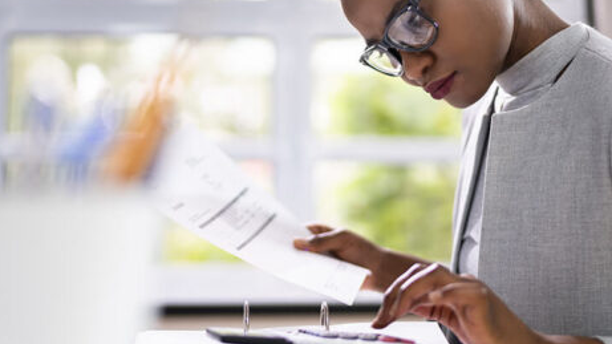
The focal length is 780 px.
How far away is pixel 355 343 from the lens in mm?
606

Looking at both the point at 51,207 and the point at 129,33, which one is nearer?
the point at 51,207

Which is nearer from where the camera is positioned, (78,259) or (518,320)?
(78,259)

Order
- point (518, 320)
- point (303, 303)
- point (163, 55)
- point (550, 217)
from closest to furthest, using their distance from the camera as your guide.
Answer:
1. point (163, 55)
2. point (518, 320)
3. point (550, 217)
4. point (303, 303)

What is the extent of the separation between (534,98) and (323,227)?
1.11ft

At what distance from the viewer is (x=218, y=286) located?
3.02 metres

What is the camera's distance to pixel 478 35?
3.53 ft

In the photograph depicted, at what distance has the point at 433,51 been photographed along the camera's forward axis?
3.57 ft

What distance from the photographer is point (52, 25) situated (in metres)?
3.08

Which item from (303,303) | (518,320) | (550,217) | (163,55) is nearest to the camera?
(163,55)

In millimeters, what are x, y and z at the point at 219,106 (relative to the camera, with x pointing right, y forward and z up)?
(-347, 3117, 261)

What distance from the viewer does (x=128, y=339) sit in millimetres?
304

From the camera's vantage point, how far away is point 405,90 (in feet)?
10.4

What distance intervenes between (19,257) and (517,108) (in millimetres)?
872

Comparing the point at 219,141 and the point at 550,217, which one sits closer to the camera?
the point at 550,217

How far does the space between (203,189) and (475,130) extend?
0.50 meters

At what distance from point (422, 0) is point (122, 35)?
7.48ft

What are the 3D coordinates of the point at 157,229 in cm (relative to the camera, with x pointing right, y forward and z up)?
(-6, 32, -2)

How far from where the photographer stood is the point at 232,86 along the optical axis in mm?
3138

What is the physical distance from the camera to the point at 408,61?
1.12 meters

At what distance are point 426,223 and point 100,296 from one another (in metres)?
2.90

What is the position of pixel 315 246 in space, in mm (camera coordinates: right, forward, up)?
(11, 992, -94)

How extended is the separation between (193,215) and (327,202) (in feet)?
7.38
